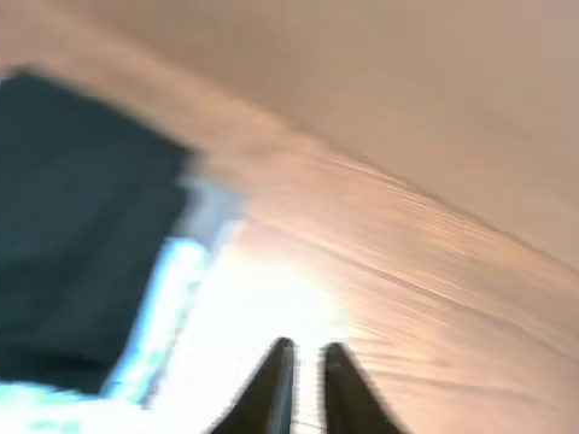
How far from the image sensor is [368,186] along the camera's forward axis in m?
0.597

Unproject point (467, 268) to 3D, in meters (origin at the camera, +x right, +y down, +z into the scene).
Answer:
(0.289, 0.083, 0.618)

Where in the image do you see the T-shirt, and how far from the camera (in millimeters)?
[34, 229], 279 millimeters

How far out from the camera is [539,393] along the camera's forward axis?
591mm

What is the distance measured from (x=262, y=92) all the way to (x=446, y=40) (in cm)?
25.1

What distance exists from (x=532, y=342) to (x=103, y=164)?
674 millimetres

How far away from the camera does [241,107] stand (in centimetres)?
55.8

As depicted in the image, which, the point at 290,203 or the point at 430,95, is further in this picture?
the point at 290,203

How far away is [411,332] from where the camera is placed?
1.781 feet

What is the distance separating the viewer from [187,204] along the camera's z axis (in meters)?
0.378

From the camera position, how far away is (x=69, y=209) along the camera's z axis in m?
0.284

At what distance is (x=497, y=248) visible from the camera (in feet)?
2.153

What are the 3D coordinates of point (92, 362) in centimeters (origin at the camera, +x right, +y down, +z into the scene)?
(-15.0, 11.1, 30.5)

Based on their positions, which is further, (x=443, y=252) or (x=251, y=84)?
(x=443, y=252)

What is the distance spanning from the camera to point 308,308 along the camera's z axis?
49.9 cm

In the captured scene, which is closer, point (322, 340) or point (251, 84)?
point (322, 340)

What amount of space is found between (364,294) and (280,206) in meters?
0.167

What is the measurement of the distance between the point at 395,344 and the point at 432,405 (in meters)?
0.097
